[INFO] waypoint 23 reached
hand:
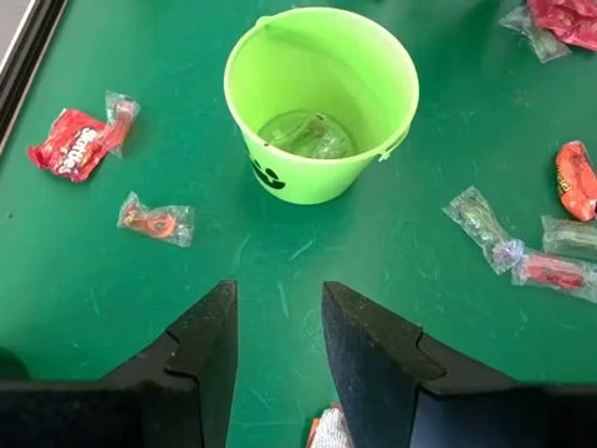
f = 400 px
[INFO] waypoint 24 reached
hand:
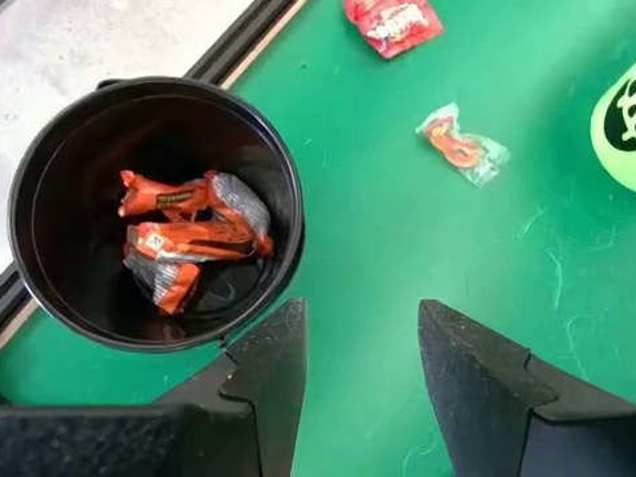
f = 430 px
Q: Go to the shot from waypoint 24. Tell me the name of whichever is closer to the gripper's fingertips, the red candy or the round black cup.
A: round black cup
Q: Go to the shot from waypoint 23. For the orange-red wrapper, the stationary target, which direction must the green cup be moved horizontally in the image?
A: right
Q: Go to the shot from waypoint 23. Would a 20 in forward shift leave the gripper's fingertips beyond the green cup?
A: Yes
